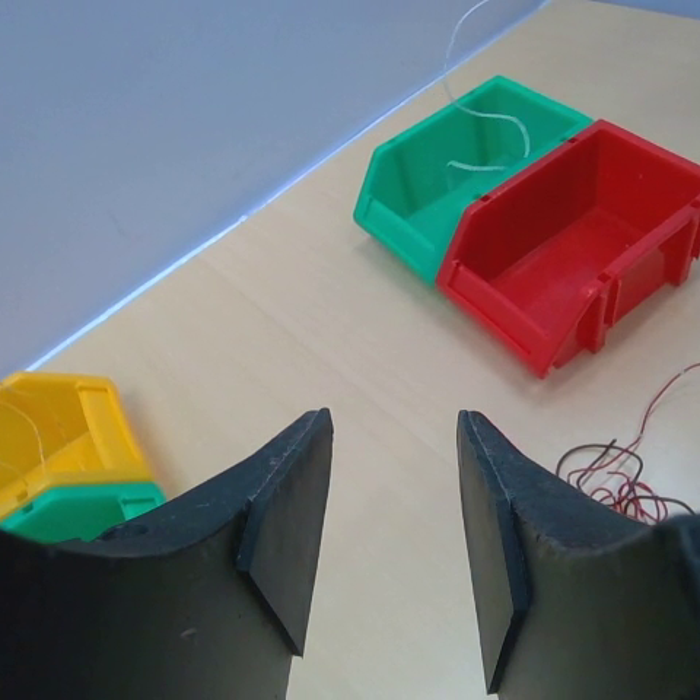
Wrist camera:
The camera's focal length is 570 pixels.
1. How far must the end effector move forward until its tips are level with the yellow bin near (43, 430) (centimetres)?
15.0
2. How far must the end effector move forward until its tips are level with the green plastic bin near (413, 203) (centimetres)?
36.3
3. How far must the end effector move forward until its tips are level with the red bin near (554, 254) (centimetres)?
28.2
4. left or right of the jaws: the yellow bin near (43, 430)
left
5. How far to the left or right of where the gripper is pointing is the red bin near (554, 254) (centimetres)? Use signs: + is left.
-12.2
